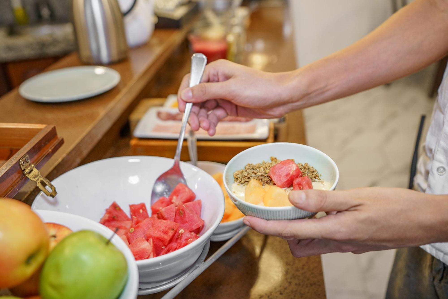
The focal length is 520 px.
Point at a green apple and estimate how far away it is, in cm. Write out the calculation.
Pixel: (83, 269)
Edges: (40, 276), (126, 261)
Size in the image = √((126 − 40)² + (276 − 261)²) = 87 px
Actual size ≈ 7.7 cm
Depth = focal length × actual size / size in the image = 520 × 7.7 / 87 = 46.0 cm
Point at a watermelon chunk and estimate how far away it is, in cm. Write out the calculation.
Pixel: (179, 241)
Edges: (160, 253), (193, 233)
Size in the image = √((193 − 160)² + (253 − 233)²) = 39 px
Actual size ≈ 4.6 cm
Depth = focal length × actual size / size in the image = 520 × 4.6 / 39 = 61.3 cm
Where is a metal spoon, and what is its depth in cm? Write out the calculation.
Pixel: (175, 170)
Edges: (152, 204), (202, 54)
Size in the image = √((202 − 152)² + (204 − 54)²) = 158 px
Actual size ≈ 21.7 cm
Depth = focal length × actual size / size in the image = 520 × 21.7 / 158 = 71.4 cm
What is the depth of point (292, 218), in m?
0.58
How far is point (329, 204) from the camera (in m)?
0.56
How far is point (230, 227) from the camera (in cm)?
69.4
